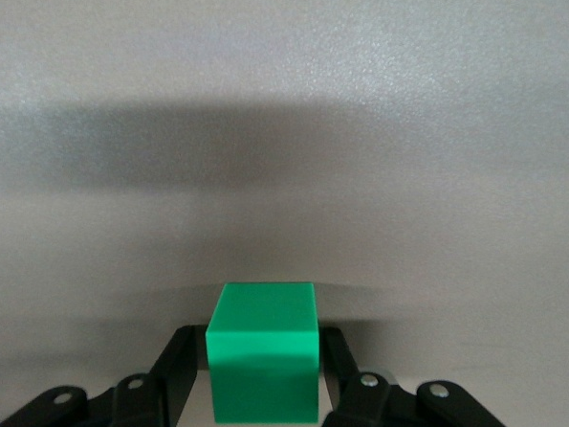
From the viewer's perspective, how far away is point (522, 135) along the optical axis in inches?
5.06

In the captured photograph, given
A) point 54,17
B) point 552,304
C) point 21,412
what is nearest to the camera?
point 21,412

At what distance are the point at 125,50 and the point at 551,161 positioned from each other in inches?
6.04

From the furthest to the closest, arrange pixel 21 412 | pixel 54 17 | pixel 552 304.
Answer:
pixel 552 304 → pixel 54 17 → pixel 21 412

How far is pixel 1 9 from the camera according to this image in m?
0.121

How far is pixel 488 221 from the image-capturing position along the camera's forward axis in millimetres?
138

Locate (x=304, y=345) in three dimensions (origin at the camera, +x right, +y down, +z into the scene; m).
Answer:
(0.006, 0.042, 0.118)

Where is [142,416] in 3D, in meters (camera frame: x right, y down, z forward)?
(-0.035, 0.050, 0.091)

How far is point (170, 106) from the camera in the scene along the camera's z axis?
0.422ft

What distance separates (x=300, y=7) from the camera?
11.9 cm

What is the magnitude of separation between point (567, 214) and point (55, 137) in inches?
7.47

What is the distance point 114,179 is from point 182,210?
0.027 m

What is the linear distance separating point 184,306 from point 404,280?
88mm

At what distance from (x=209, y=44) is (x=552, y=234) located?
0.142 meters

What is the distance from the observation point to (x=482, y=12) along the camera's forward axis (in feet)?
0.387

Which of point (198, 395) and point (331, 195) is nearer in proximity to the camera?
point (331, 195)

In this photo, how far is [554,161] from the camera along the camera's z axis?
0.429 ft

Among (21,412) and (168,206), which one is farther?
(168,206)

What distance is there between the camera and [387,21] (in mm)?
119

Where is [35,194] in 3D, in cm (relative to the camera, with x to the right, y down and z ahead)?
(-9.4, -0.7, 13.8)

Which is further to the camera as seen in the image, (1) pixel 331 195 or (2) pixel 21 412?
(1) pixel 331 195

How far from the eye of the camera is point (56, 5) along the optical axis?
0.394ft
